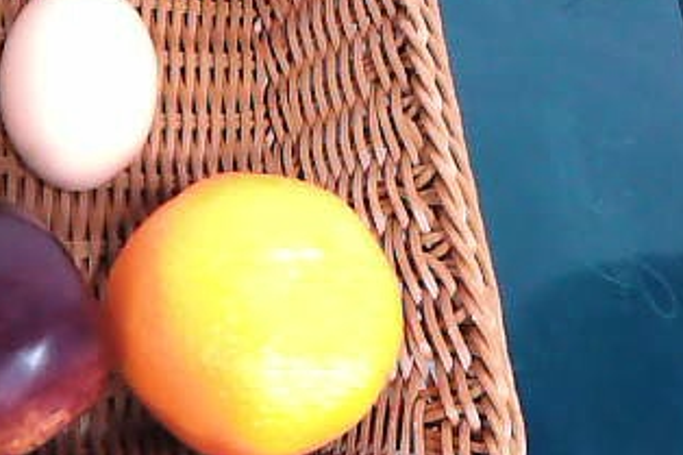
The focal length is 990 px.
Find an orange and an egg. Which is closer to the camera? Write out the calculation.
Orange: at (255, 294), depth ≈ 23.8 cm
Egg: at (77, 77), depth ≈ 26.6 cm
Compare the depths: 23.8 < 26.6
Closer to the camera: orange
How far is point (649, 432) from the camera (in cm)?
35.7
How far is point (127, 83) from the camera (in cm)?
27.1
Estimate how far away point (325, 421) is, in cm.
24.5
